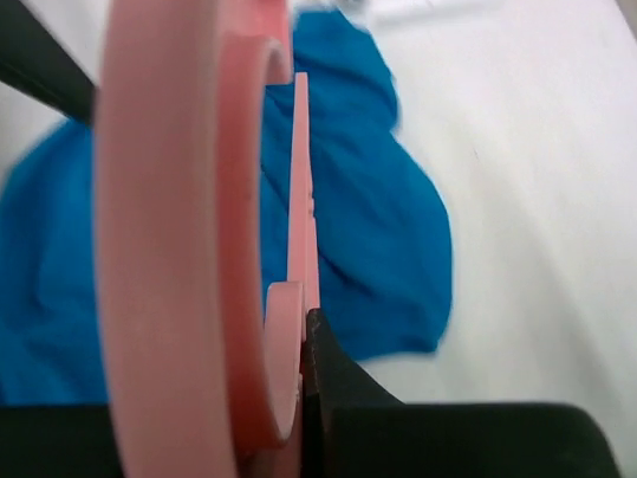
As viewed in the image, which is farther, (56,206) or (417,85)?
(417,85)

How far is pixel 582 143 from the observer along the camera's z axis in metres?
0.491

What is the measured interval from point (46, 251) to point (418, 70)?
1.209ft

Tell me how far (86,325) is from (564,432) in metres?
0.336

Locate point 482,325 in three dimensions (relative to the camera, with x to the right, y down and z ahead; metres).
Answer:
(0.143, 0.076, 0.406)

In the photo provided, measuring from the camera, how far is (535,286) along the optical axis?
0.429 meters

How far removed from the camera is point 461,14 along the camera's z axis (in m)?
0.503

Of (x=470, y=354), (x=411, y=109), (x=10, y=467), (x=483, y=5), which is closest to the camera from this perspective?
(x=10, y=467)

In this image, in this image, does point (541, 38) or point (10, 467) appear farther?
point (541, 38)

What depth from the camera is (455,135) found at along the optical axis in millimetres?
457

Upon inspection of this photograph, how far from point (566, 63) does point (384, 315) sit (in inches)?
14.39

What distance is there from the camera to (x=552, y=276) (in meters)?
0.436

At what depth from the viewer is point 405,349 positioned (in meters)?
0.376

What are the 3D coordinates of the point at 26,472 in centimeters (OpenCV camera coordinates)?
(-2.0, 1.6, 3.1)

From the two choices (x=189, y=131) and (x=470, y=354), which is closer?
(x=189, y=131)

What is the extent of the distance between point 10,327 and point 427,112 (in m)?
0.389

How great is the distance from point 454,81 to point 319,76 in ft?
0.544

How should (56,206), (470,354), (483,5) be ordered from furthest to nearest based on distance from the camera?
1. (483,5)
2. (470,354)
3. (56,206)

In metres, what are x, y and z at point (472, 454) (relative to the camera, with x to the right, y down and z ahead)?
(0.011, 0.015, 0.032)

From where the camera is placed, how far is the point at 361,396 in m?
0.079

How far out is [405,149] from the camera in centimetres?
43.9

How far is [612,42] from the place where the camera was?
0.545m

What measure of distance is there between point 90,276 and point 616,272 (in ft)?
1.545
